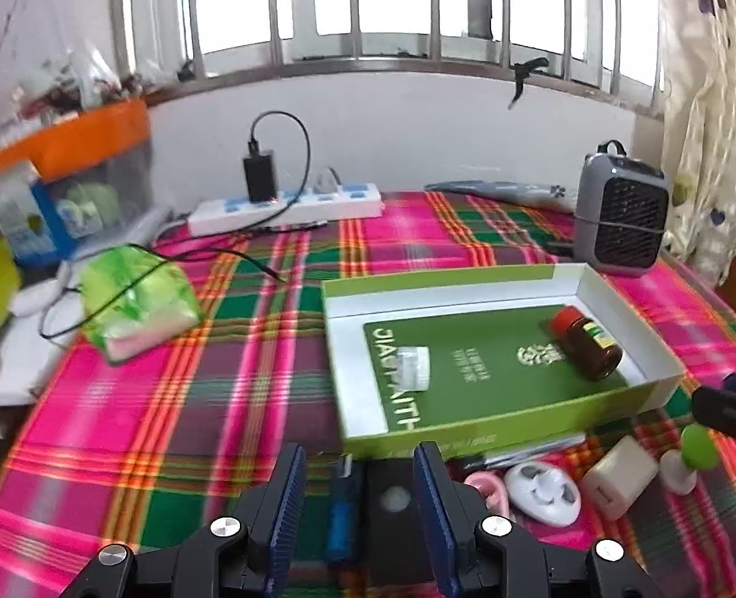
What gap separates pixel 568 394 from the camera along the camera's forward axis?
229 millimetres

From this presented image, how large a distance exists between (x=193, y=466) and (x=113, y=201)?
0.481 metres

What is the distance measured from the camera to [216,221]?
18.22 inches

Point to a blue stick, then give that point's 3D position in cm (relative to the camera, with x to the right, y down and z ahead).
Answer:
(342, 511), at (-1.1, 9.3, 15.1)

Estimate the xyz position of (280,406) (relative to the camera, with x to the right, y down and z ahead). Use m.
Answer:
(-0.055, 0.067, 0.230)

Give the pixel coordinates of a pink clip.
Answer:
[487, 489]

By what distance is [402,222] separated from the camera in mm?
476

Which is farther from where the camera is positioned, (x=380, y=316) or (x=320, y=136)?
(x=320, y=136)

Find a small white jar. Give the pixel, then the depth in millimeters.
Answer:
(412, 367), 223 millimeters

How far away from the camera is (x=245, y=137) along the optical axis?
62.2 cm

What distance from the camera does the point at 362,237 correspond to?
1.435 feet

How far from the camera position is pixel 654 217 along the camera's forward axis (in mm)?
324

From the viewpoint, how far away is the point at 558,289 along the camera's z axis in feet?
1.054

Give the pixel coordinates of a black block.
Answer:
(395, 517)

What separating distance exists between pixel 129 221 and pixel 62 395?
1.293 ft

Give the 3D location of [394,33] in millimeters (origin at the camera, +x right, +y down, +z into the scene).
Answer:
(52, -500, 595)

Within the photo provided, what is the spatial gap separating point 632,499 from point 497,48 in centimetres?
79.5

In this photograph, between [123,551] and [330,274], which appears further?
[330,274]

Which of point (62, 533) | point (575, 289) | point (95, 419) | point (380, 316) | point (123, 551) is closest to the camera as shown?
point (123, 551)

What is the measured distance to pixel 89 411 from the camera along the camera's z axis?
0.728ft

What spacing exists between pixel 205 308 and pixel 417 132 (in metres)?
0.511

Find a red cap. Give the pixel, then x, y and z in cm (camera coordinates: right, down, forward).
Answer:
(568,321), at (14.8, 1.2, 25.6)

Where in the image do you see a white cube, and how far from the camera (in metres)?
(618, 476), 0.155 metres
